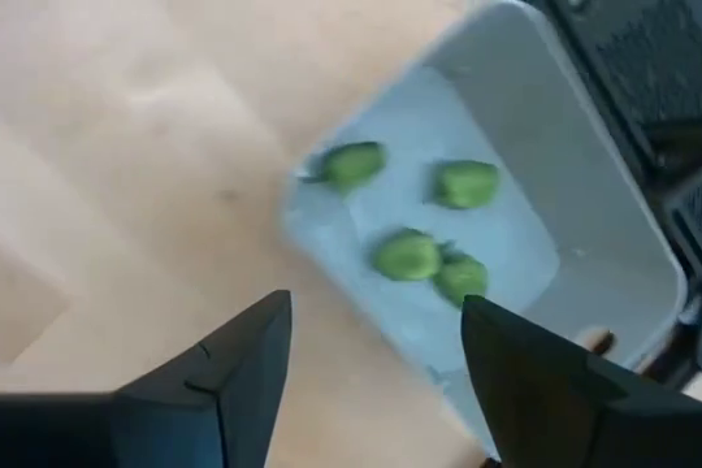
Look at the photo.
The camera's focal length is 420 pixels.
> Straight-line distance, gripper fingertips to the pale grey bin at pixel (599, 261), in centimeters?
22.1 centimeters, roughly.
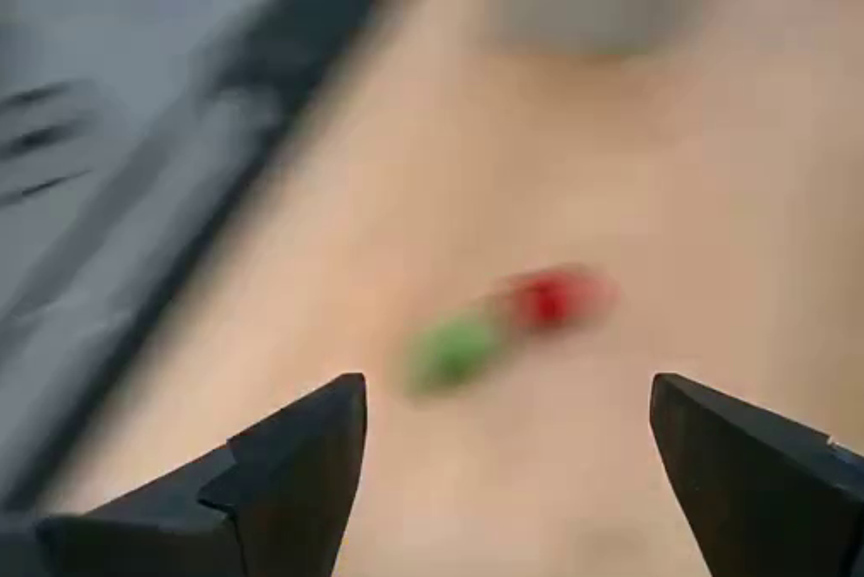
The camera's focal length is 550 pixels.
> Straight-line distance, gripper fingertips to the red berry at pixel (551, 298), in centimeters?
15.4 centimeters, roughly.
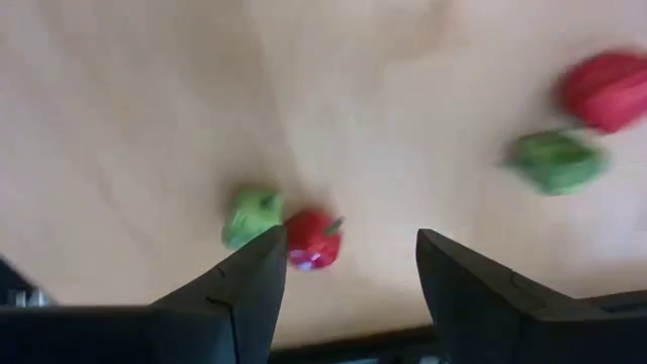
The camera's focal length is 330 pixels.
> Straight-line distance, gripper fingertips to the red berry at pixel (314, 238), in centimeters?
6.2 centimeters, roughly.
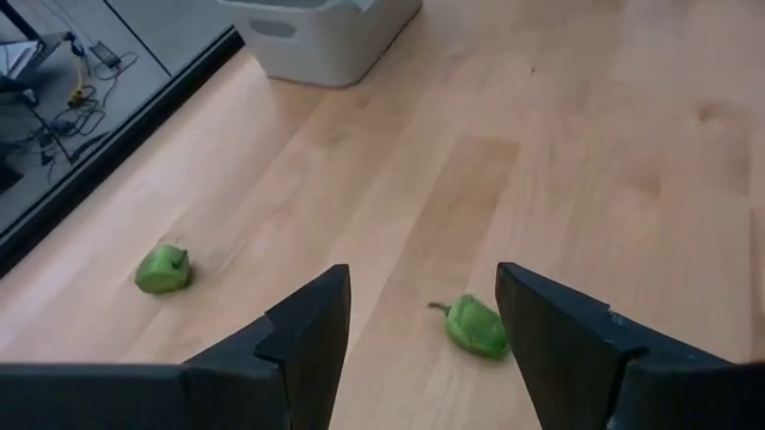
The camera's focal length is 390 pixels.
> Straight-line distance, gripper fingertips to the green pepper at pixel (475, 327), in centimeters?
10.3 centimeters, roughly.
